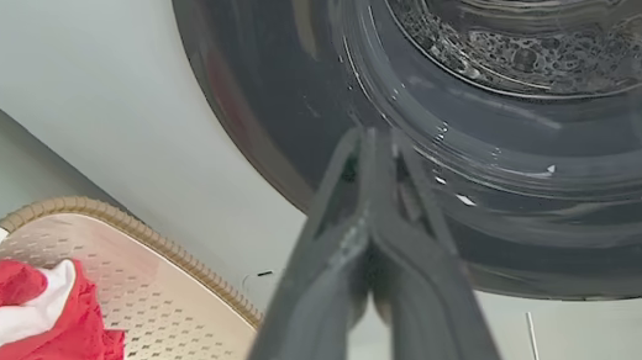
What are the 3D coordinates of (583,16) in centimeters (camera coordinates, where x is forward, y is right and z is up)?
(39.6, 18.2, 11.3)

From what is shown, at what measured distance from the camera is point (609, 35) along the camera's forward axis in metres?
0.399

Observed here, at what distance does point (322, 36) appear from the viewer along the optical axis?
0.390 m

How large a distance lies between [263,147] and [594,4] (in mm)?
248

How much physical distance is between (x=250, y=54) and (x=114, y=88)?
0.142 meters

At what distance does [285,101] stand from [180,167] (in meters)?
0.155

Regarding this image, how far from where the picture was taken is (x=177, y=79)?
1.474ft

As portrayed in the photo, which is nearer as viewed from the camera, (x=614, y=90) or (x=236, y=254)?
(x=614, y=90)

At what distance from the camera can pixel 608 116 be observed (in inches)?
17.38

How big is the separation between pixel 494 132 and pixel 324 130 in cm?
14.0

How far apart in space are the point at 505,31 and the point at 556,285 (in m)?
0.220

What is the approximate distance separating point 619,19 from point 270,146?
256 millimetres

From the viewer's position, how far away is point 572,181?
0.462 m

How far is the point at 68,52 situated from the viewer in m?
0.457

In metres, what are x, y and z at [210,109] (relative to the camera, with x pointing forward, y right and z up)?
(0.461, -0.083, 0.054)

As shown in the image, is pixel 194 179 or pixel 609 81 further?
pixel 194 179

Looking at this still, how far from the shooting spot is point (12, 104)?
1.684ft

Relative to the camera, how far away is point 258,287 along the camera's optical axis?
63.5cm

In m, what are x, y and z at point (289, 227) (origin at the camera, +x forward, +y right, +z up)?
(0.556, -0.027, -0.043)

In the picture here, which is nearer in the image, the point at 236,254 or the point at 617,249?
the point at 617,249

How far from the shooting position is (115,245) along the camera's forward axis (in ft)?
1.527
